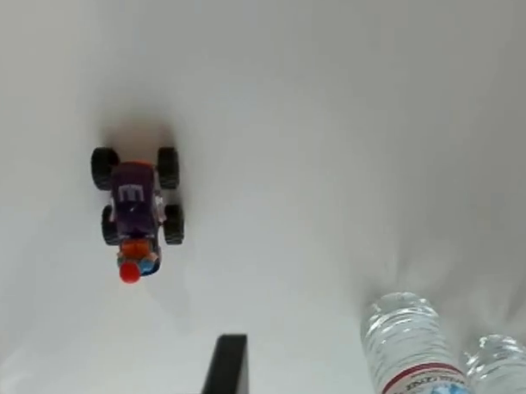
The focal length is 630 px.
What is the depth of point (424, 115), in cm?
42.6
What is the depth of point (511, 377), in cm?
49.0
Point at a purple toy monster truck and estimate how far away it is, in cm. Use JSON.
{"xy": [135, 214], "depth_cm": 39.8}
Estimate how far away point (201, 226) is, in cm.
45.4
